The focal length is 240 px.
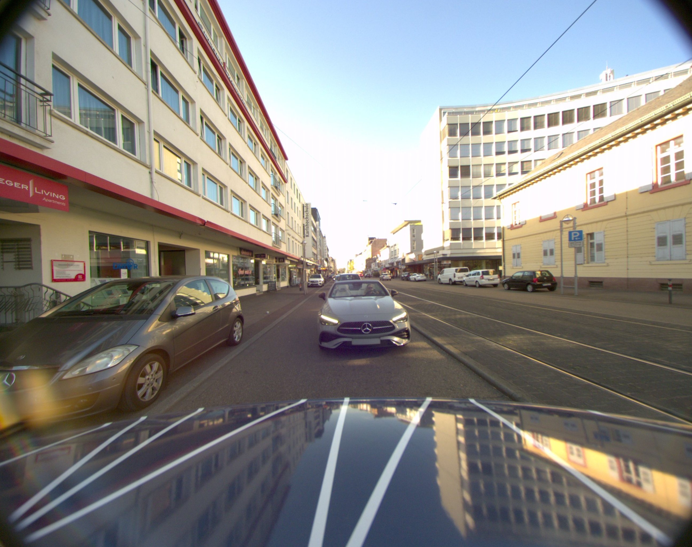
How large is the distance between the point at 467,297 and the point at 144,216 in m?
15.1

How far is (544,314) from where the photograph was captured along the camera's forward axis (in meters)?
8.44

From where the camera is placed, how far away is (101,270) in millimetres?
8263

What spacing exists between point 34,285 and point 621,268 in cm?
2468

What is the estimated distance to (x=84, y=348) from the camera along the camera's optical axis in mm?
2686

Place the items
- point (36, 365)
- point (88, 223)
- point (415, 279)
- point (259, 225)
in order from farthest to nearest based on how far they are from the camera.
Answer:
point (415, 279)
point (259, 225)
point (88, 223)
point (36, 365)

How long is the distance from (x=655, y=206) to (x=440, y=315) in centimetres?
1436

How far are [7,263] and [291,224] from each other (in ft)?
92.9

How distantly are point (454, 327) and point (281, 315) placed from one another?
6.57 m

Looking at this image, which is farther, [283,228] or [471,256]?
[471,256]

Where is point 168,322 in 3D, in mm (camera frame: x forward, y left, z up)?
(3393, 2492, -644)

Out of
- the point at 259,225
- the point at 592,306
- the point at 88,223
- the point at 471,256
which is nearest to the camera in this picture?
the point at 88,223

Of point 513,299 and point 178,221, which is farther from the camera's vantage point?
point 513,299

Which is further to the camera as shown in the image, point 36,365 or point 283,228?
point 283,228

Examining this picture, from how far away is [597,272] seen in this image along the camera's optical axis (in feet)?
51.6

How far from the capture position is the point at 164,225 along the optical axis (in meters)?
7.85

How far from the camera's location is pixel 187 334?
366cm

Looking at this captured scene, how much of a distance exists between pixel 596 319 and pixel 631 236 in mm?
11144

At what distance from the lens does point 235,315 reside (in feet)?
18.2

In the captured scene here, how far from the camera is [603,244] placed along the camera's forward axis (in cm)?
1528

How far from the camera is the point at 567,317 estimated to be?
7.74 meters

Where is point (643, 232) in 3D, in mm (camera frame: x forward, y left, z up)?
(13293, -16193, 2401)

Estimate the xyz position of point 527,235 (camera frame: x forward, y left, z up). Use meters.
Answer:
(21.49, -15.90, 3.54)
